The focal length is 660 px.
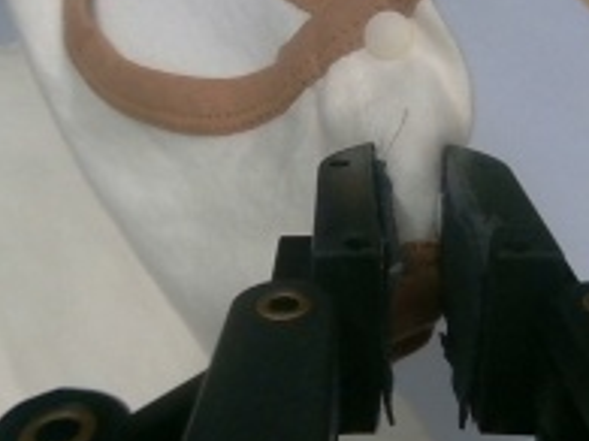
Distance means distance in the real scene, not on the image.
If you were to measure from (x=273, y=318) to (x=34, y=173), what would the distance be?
0.761 feet

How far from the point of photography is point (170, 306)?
0.252 meters

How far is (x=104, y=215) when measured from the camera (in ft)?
0.883

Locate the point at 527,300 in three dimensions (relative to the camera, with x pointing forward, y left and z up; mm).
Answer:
(74, -27, -9)

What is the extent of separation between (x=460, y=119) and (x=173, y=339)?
172mm

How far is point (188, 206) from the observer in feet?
0.442

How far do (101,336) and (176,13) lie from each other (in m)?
0.136

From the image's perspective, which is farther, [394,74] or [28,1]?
[28,1]

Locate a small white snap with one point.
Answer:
[388, 34]

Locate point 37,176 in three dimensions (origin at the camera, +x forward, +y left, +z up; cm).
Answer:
(27.5, 10.4, 1.8)

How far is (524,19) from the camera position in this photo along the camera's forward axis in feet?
1.132

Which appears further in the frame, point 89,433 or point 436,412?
point 436,412

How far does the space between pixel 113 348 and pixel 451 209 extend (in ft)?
0.598

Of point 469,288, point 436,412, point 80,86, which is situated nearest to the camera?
point 469,288

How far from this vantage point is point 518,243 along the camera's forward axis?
75mm

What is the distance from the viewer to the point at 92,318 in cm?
24.8

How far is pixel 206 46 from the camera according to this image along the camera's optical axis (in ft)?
0.465

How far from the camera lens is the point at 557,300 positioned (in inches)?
2.74
